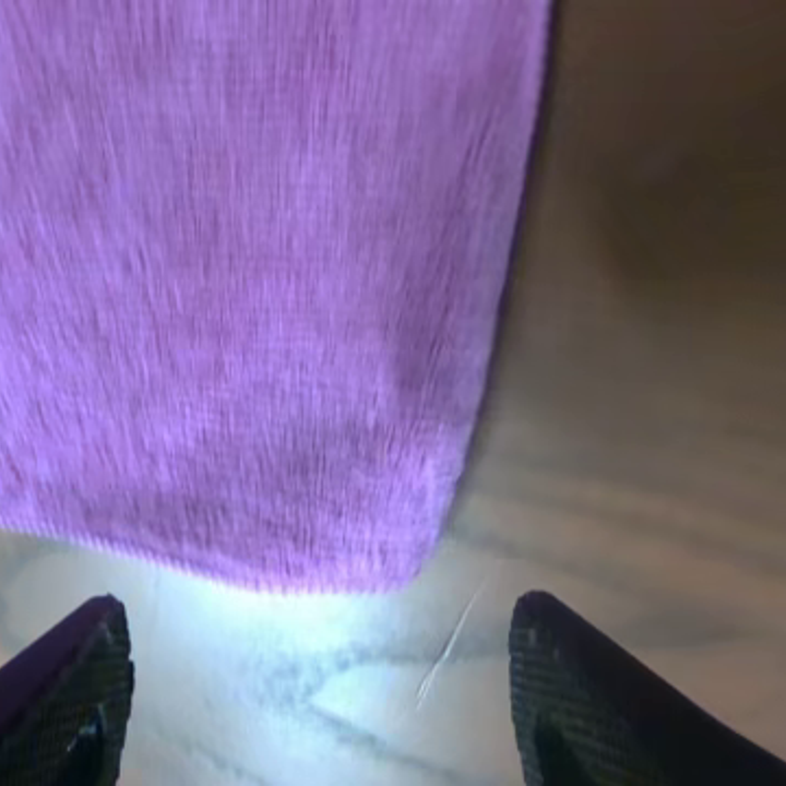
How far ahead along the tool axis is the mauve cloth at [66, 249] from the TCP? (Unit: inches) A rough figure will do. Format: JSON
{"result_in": 4}
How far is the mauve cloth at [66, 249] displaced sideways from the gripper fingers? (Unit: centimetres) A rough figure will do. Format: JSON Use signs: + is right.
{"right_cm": -6}
